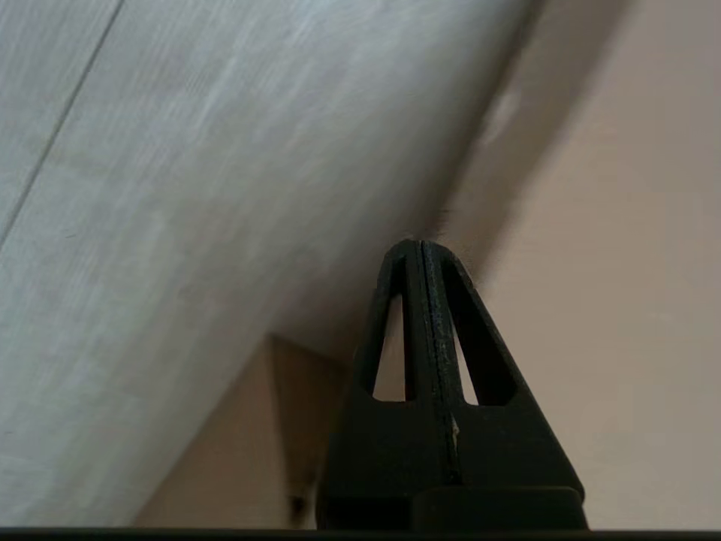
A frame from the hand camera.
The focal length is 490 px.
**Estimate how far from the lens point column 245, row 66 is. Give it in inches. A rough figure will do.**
Close to 9 inches.

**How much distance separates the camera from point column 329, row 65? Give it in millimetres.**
Estimated at 250 millimetres.

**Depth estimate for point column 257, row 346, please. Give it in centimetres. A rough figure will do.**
Approximately 31 centimetres.

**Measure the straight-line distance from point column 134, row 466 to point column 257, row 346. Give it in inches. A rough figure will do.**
They're about 4 inches apart.

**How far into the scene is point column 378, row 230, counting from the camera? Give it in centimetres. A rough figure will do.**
Roughly 30 centimetres.

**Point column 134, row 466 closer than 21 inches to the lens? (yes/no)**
yes

